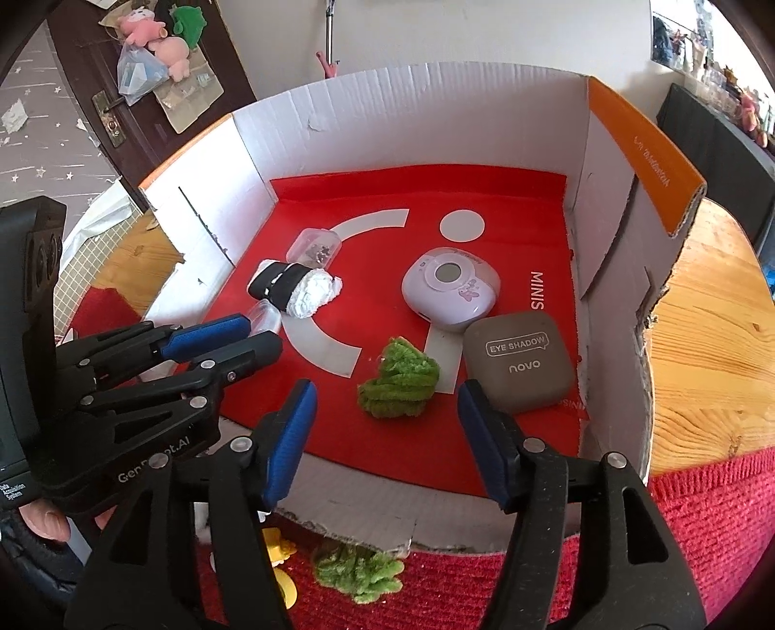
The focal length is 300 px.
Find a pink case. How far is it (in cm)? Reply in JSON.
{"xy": [450, 285], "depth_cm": 14.8}
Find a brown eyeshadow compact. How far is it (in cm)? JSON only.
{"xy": [520, 363], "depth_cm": 11.9}
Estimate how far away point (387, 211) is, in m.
0.23
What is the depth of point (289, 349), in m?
0.17
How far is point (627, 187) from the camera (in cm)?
9.0
